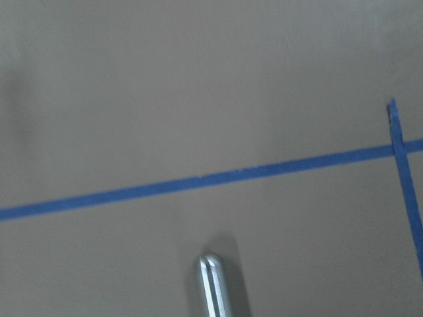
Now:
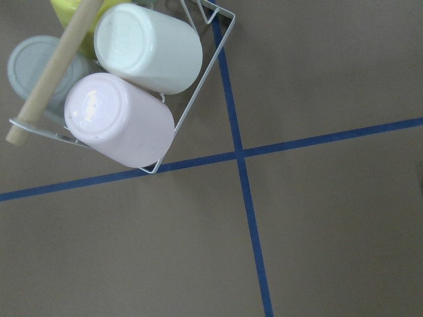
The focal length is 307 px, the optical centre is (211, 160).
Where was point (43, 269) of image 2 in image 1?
out of view
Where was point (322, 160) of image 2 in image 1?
[49, 237]
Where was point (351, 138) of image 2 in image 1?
[93, 206]
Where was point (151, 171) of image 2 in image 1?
out of view
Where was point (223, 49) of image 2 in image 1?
out of view
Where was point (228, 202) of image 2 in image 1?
out of view
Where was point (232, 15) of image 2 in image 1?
out of view
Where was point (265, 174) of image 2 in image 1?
out of view
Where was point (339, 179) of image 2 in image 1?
[71, 266]
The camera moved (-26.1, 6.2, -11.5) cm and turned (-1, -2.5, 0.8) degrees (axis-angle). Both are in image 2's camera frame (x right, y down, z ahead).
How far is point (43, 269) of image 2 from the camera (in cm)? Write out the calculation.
In image 1: out of view, so can't triangulate
Depth ≈ 39.4 cm
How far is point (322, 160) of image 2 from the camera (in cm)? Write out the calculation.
In image 1: (49, 237)
Lens distortion: small
Corrected for the turn = (49, 237) rotated by (1, 2.5, -0.8) degrees = (67, 232)
Disparity in x = 67 - 322 = -255 px
Pixels from centre = 67 - 211 = -144 px
Depth = (focal length * move right - pixels from centre * move ahead) / disparity = (307 * (-26.1) - (-144) * (-11.5)) / (-255) = (-8012.7 - 1656) / (-255) = -9668.7 / (-255) = 37.9 cm
